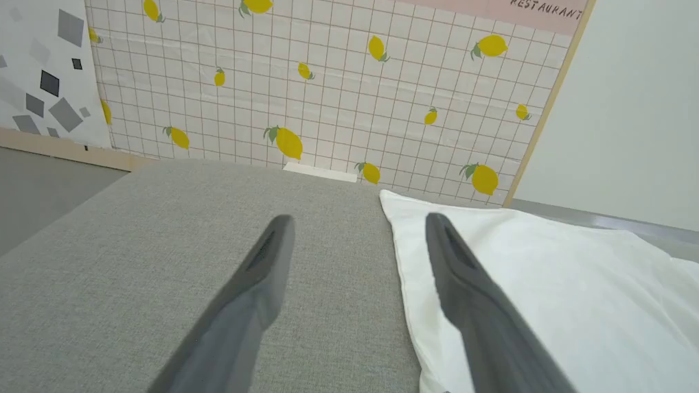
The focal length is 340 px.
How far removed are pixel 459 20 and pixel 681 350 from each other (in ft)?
2.572

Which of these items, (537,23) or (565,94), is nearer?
(537,23)

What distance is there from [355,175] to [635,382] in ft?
2.774

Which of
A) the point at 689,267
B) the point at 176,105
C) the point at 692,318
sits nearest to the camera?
the point at 692,318

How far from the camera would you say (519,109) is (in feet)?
2.996

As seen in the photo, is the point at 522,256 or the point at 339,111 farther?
the point at 339,111

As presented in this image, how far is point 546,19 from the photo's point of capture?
0.809 meters

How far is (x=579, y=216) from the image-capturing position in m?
1.229

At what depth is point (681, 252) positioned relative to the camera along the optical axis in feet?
1.571

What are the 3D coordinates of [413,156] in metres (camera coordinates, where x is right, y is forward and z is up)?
(0.188, 1.006, 0.118)

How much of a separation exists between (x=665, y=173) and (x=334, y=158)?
1134 mm

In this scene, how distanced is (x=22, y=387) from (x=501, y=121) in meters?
1.016

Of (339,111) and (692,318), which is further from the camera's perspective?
(339,111)

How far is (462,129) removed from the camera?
0.953 metres

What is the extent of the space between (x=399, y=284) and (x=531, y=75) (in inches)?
31.40

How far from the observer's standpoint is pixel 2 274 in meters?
0.263

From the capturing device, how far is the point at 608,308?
1.077 ft

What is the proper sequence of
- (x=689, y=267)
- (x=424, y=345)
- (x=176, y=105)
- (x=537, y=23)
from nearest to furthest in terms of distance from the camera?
(x=424, y=345)
(x=689, y=267)
(x=537, y=23)
(x=176, y=105)

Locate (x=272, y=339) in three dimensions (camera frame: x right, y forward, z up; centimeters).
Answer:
(-5.7, 25.0, -10.7)

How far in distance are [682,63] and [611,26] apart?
0.262 meters

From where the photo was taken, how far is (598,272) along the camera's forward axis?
377 mm

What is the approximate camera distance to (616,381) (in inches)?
10.05

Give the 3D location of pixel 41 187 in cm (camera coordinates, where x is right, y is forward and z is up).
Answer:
(-96.0, 101.7, 2.8)
